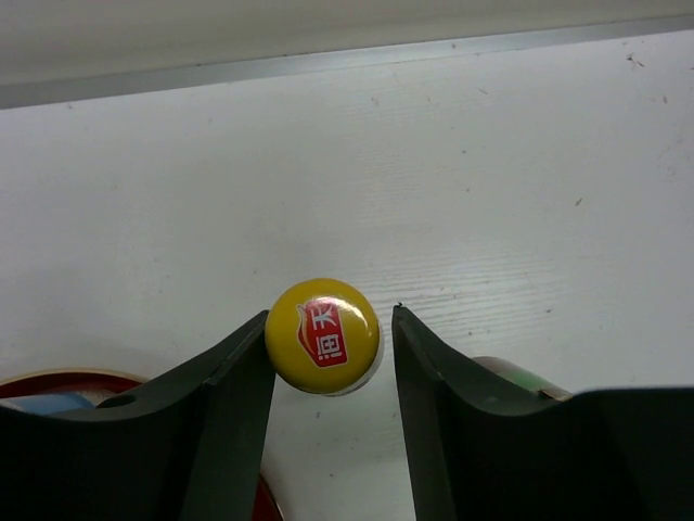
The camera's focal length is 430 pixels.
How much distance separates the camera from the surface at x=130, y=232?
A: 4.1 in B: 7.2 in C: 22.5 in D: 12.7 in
D: 12.7 in
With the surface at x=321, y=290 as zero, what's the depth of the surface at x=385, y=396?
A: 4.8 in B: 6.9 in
B: 6.9 in
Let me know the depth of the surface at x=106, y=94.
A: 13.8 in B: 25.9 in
A: 13.8 in
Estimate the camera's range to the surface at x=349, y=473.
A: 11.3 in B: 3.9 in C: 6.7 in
A: 11.3 in
